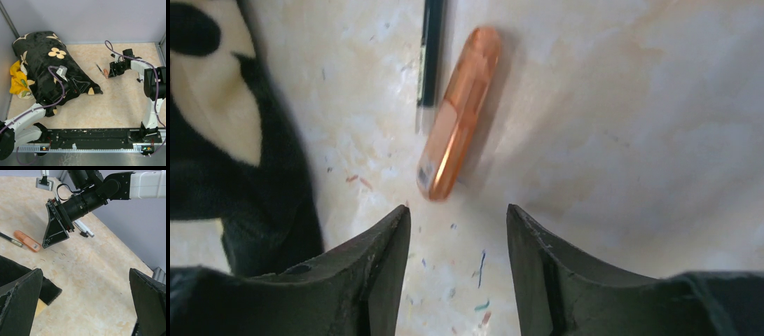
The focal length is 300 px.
how far is the short orange marker at pixel column 461, row 112 in front of gripper along the direction its pointing
Round it. Reply in plain English. -> The approach-axis offset between the TCP and the short orange marker at pixel column 461, row 112 is 0.03 m.
Is the thin dark pen at pixel column 431, row 52 positioned to the left or right of the gripper in this frame? Reply in plain English. -> In this image, the thin dark pen at pixel column 431, row 52 sits on the gripper's left.
In gripper-forward terms, how far away is the thin dark pen at pixel column 431, row 52 from the tips? Round it. Reply in plain English. -> Ignoring sideways offset, the thin dark pen at pixel column 431, row 52 is ahead of the fingertips along the tool axis by 0.06 m.
